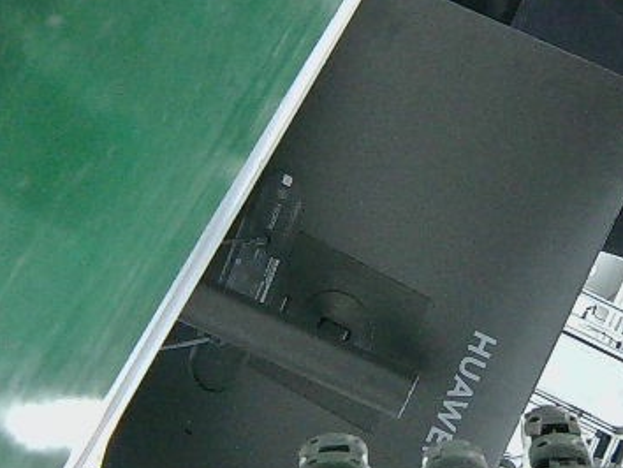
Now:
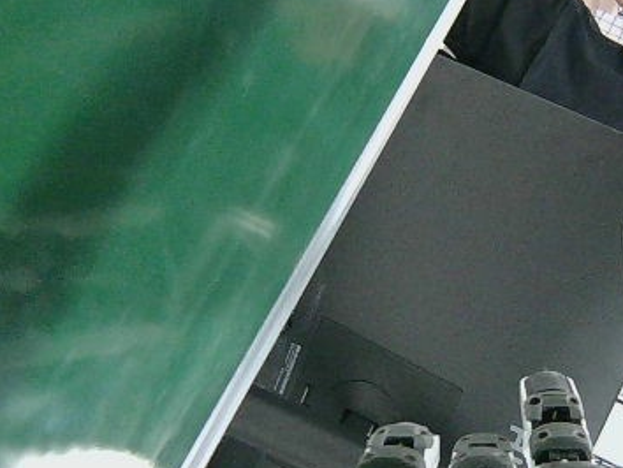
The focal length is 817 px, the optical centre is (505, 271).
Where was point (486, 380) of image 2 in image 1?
[453, 290]
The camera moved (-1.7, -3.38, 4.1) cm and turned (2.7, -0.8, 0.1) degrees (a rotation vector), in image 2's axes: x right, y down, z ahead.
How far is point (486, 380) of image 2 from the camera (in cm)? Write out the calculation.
In image 1: (453, 290)
Lens distortion: small
Without the rotation = (453, 290) rotated by (-2.7, 0.8, -0.1) degrees = (464, 329)
Shift in y = 329 - 380 = -51 px
Pixels from centre = 329 - 271 = 58 px
Depth = (focal length · move down - pixels from centre · move ahead) / shift = (817 · (-3.38) - 58 · 4.1) / (-51) = (-2761.46 - 237.8) / (-51) = -2999.26 / (-51) = 58.8 cm
